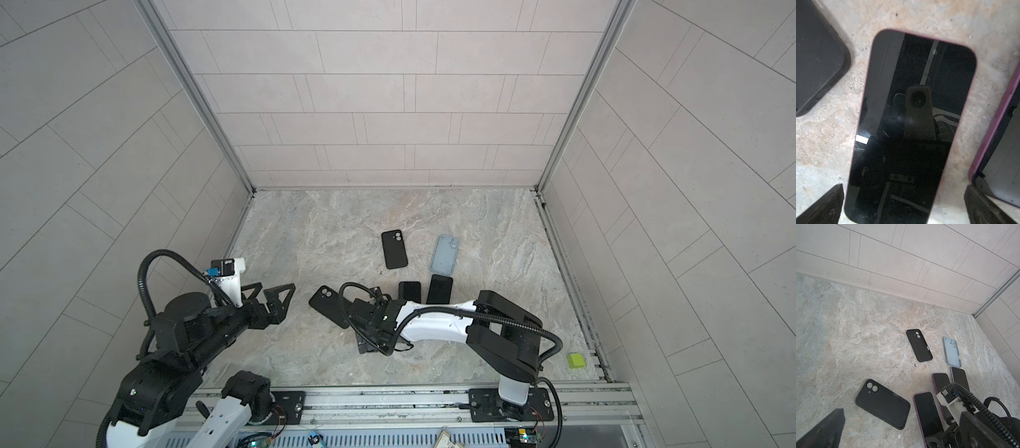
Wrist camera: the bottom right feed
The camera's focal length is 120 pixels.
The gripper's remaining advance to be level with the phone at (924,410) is 195 millimetres.
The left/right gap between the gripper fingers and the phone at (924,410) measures 73 millimetres to the right.
